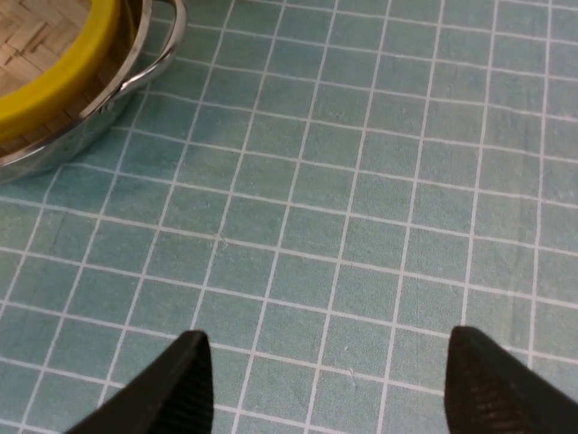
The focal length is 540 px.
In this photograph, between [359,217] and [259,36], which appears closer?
[359,217]

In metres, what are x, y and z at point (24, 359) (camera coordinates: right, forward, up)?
(-0.192, 0.405, -0.104)

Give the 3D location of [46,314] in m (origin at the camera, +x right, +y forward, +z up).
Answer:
(-0.181, 0.417, -0.074)

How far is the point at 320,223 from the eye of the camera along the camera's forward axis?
16.97 inches

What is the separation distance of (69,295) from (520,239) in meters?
0.347

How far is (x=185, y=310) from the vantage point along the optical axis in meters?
0.411

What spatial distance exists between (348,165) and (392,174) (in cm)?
3.7

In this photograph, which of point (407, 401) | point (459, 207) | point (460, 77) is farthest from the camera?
point (460, 77)

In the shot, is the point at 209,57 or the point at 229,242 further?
the point at 209,57

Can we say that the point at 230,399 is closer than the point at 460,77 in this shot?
Yes

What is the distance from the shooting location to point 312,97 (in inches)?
18.84

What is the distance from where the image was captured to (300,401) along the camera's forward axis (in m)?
0.380

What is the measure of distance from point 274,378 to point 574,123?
32.1 centimetres

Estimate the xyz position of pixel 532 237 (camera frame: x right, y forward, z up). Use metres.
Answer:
(0.187, 0.414, -0.016)

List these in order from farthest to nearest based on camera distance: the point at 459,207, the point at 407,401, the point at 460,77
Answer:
the point at 460,77 → the point at 459,207 → the point at 407,401

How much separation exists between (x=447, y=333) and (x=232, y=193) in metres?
0.199

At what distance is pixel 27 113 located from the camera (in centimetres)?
39.8

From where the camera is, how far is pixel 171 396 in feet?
0.296

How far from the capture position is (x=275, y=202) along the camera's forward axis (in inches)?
17.38

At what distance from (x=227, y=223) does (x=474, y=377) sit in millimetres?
349

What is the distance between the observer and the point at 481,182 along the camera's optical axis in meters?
0.435

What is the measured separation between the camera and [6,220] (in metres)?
0.451

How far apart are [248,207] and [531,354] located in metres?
0.237
